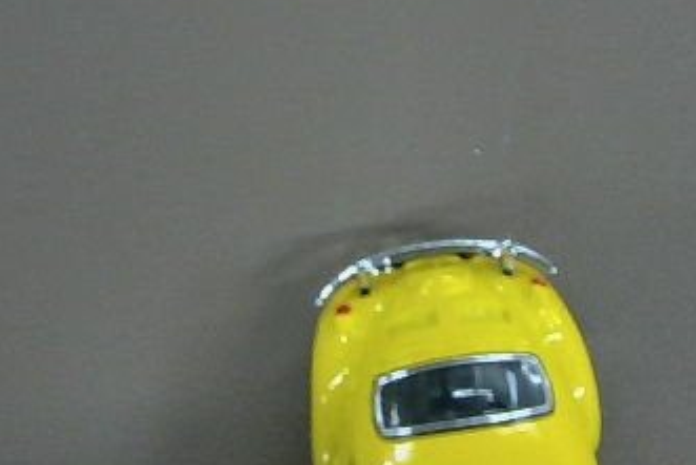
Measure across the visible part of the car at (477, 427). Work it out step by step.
Real span: about 4.5 cm
Endpoints: (313, 446), (601, 413)
Apparent span = sqrt((601 - 313)^2 + (446 - 413)^2) = 290 px
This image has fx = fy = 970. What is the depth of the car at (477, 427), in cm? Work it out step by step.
Depth = focal length * real span / apparent span = 970 * 4.5 / 290 = 15.1 cm
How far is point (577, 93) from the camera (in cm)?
19.0
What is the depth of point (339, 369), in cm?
15.2
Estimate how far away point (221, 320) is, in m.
0.18
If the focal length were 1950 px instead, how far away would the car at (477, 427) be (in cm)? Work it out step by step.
Depth = focal length * real span / apparent span = 1950 * 4.5 / 290 = 30.3 cm
